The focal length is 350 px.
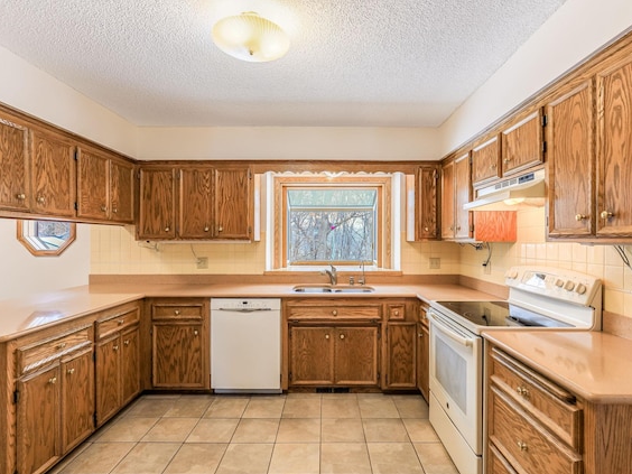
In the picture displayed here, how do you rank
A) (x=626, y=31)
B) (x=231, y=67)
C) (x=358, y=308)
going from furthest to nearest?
(x=358, y=308) > (x=231, y=67) > (x=626, y=31)

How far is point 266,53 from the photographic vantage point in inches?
68.1

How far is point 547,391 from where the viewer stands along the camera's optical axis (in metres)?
1.25

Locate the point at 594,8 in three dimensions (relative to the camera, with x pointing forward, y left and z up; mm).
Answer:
(1408, -1135, 931)

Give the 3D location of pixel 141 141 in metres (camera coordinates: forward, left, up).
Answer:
(3.38, 1.64, 0.90)

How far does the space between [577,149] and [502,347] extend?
912 millimetres

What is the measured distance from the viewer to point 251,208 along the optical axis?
3251 mm

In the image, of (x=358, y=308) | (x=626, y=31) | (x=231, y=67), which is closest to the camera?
(x=626, y=31)

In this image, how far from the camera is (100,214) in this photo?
284 cm

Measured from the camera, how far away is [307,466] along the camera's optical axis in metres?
2.06

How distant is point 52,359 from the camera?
6.50 feet

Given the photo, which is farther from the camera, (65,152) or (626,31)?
(65,152)

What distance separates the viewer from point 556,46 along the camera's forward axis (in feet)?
5.35

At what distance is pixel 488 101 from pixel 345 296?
1.78m

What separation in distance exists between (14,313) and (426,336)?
2775 millimetres

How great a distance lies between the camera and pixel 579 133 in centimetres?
146

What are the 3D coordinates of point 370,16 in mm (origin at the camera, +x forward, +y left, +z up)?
(1692, -263, 1062)

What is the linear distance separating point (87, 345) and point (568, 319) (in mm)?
2824

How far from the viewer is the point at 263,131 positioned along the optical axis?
3.34 meters

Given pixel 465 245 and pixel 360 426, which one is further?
pixel 465 245

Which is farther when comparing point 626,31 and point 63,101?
point 63,101

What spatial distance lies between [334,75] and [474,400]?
2074 mm

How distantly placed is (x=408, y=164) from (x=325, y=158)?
0.78 metres
